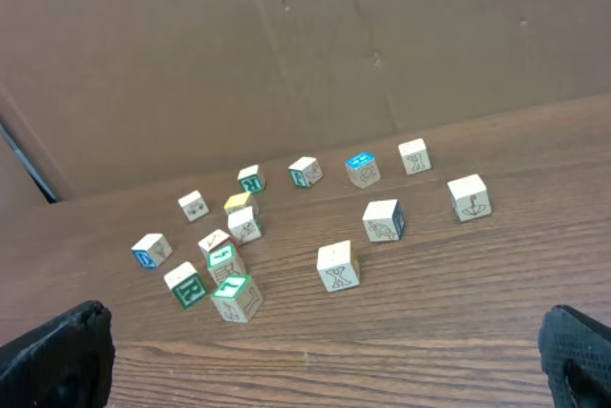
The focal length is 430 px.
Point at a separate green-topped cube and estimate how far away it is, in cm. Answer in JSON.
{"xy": [225, 264], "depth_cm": 43.1}
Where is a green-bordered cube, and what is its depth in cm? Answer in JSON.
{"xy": [184, 280], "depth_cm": 42.5}
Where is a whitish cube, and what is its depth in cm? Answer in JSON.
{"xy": [467, 189], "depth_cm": 39.1}
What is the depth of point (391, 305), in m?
0.342
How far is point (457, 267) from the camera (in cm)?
35.4
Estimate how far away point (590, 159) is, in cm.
42.1
